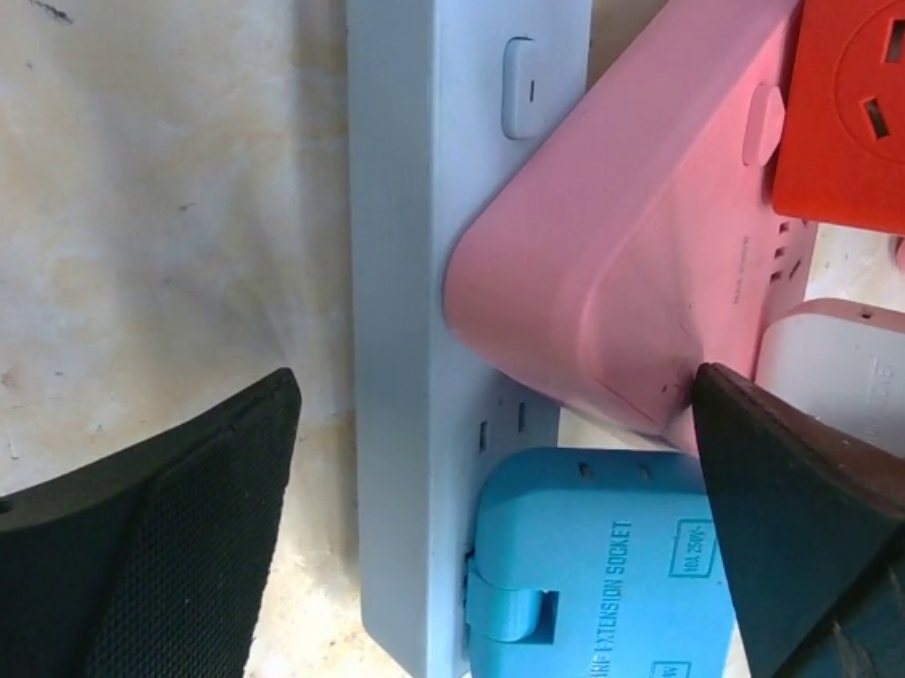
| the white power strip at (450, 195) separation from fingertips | 4.6 cm. |
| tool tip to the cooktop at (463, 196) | Not found. |
